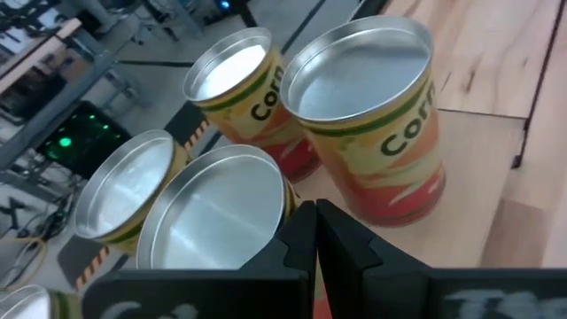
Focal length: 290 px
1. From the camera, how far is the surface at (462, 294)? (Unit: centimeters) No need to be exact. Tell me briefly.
The camera sees the surface at (462, 294) at a depth of 4 centimeters.
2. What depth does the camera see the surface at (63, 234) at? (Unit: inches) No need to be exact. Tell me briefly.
The distance between the lens and the surface at (63, 234) is 80 inches.
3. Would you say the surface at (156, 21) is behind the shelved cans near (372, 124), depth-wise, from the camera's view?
Yes
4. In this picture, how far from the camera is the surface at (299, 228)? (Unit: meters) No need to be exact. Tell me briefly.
The surface at (299, 228) is at a depth of 0.08 meters.
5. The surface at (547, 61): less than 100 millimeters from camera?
No
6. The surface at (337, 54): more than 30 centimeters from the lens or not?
No
